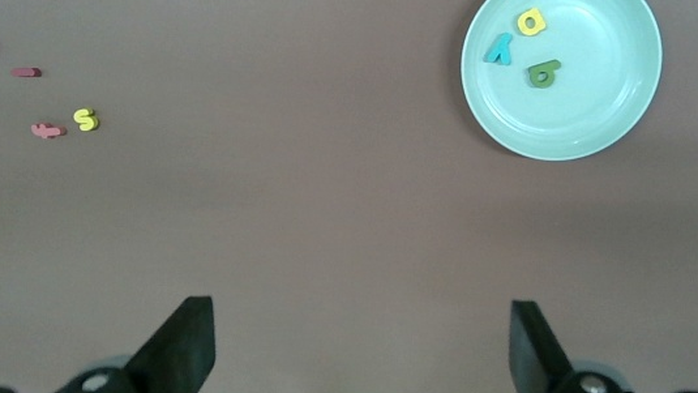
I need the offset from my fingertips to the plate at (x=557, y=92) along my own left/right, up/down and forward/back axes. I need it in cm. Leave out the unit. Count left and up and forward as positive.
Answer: [-18.1, 5.4, 37.6]
